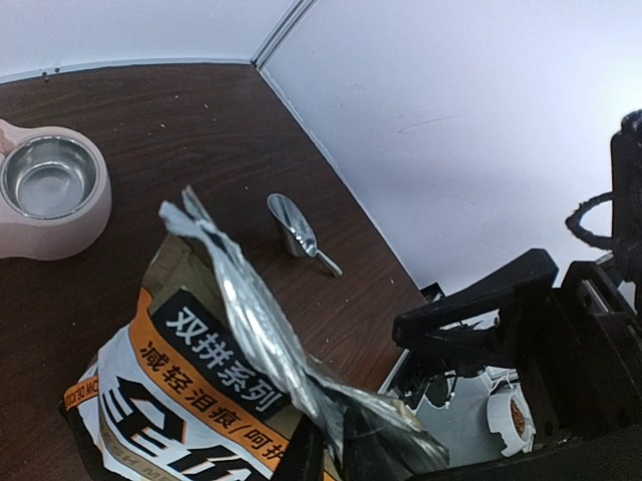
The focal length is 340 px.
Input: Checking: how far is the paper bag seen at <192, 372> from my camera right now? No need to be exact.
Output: 4 inches.
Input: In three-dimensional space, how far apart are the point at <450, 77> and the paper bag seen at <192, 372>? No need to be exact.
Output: 26 inches.
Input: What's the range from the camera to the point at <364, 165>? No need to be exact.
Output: 29 inches.
